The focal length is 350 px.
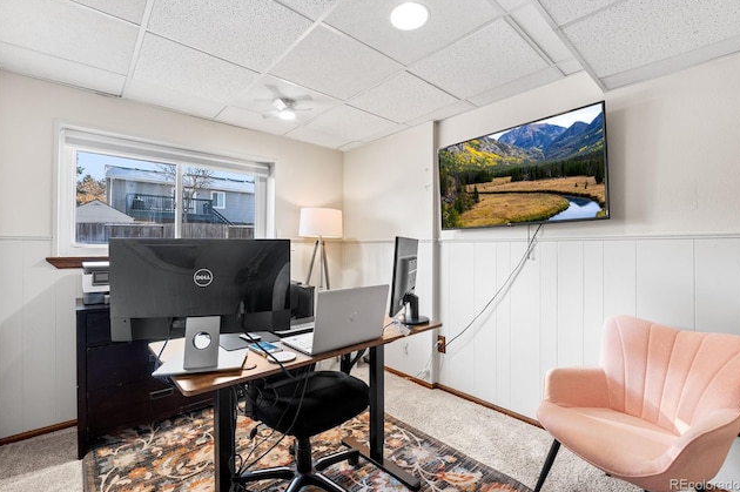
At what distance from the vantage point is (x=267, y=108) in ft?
9.23

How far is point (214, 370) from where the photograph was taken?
125 cm

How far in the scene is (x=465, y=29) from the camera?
179 cm

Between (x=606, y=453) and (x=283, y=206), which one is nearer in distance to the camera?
(x=606, y=453)

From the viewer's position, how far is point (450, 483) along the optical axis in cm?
182

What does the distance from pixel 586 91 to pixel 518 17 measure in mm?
844

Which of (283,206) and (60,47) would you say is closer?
(60,47)

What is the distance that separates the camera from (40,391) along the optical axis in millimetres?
2334

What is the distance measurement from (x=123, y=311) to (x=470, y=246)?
2.34 m

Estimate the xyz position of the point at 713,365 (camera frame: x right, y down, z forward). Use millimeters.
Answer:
(1513, 527, 1525)

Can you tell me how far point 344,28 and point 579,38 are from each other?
115 cm

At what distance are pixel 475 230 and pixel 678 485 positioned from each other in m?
1.86

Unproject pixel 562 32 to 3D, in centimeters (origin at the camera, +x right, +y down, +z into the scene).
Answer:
(91, -101, 163)

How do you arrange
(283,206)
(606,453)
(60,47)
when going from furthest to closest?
(283,206), (60,47), (606,453)

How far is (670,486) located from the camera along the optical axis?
127 centimetres

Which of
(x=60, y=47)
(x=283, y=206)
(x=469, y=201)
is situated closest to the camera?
(x=60, y=47)

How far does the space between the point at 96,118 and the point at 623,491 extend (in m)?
4.03

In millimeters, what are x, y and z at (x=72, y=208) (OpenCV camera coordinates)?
(-2214, -280, 2571)

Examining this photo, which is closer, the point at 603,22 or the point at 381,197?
the point at 603,22

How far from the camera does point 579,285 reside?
2247 millimetres

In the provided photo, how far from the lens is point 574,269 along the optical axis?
2266mm

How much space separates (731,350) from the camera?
1.50m

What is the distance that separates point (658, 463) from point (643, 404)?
54 cm
